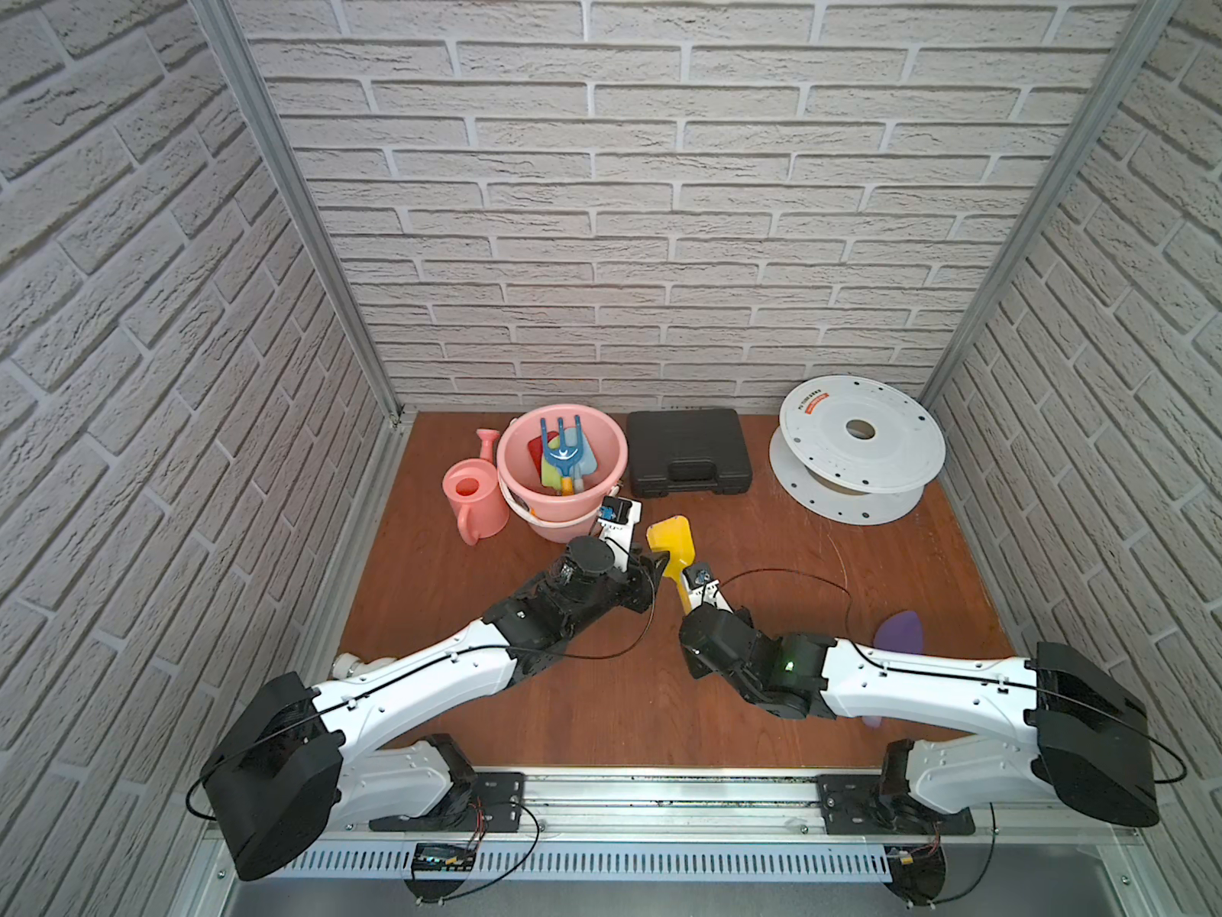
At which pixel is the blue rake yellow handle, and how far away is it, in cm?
(565, 463), 99.1 cm
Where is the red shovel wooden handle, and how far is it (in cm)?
(535, 455), 100.0 cm
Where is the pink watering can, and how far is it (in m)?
(483, 510), 0.945 m
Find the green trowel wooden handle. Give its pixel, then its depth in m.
(551, 474), 1.000 m
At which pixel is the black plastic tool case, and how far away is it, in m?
(706, 450), 1.099 m
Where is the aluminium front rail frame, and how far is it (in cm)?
(670, 842), 72.3 cm
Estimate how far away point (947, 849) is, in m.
0.726
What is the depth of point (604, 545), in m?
0.630
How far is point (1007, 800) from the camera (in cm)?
55.1
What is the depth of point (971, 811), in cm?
74.8
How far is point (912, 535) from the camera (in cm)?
103.5
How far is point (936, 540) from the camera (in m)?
1.028
